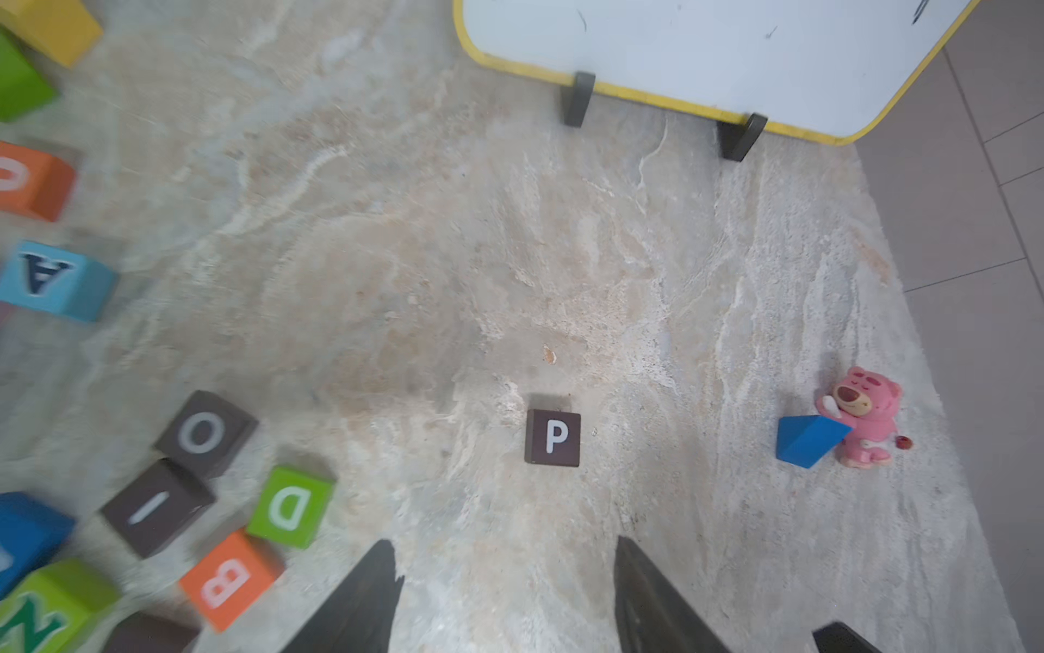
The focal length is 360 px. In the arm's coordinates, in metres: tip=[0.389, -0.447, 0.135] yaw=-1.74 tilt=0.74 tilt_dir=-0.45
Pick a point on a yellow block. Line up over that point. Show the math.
Yellow block: pixel (74, 35)
Where the gripper would land: (456, 489)
Gap right in the picture ~ -0.207 m
Gap up in the picture ~ 0.220 m
Picture right, in the arm's axes = (cos(yaw), sin(yaw)) = (cos(-1.74), sin(-1.74)) = (-0.168, -0.986)
Picture up, in the arm's axes = (-sin(yaw), cos(yaw)) = (0.986, -0.168)
Move = gap right * picture right + gap up * picture up = -0.207 * (-0.168, -0.986) + 0.220 * (0.986, -0.168) = (0.252, 0.167) m
Target = tip + move = (0.389, -0.447) + (0.252, 0.167) = (0.641, -0.280) m
Distance to move = sqrt(0.252**2 + 0.167**2) = 0.302 m
Lined up already (within 0.02 m)? 0.302 >= 0.02, so no
